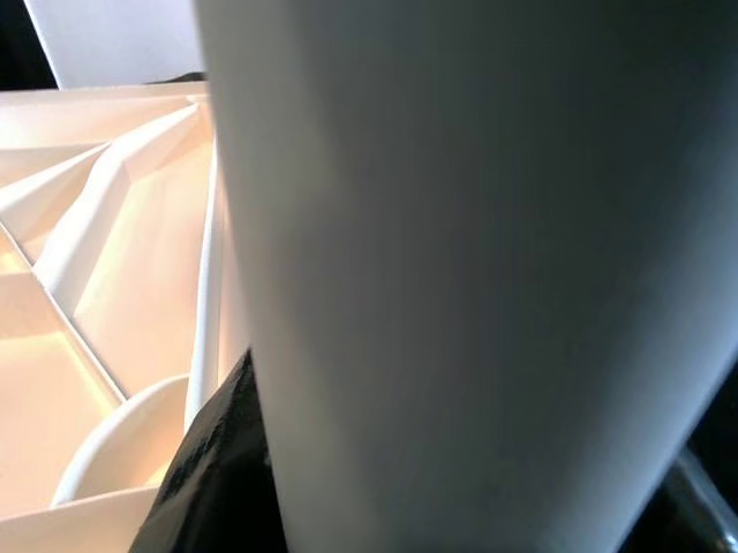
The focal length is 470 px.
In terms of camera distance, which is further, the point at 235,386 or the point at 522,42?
the point at 235,386

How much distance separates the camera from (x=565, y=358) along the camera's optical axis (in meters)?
0.048

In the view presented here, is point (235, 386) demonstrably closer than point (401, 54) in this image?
No

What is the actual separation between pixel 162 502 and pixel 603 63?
6.9 centimetres

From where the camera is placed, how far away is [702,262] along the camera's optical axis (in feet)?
0.155

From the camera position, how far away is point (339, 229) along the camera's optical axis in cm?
4.8

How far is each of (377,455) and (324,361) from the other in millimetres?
12

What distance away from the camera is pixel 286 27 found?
0.226 feet

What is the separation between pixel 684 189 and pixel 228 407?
0.057 metres

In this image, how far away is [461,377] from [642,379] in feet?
0.065

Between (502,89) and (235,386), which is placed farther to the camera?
(235,386)

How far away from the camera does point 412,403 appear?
0.050 metres

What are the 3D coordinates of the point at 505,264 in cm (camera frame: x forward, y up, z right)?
(4.6, 0.1, 1.3)

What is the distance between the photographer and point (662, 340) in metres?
0.049

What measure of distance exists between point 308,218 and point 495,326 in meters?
0.022

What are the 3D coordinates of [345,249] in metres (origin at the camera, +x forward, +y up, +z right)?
(0.048, 0.002, -0.002)

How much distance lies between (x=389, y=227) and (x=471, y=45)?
0.018m

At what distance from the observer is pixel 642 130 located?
4.2 centimetres

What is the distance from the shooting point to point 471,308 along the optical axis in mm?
47

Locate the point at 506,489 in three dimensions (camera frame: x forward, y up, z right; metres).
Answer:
(0.053, -0.025, 0.016)

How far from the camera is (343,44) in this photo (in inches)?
1.80
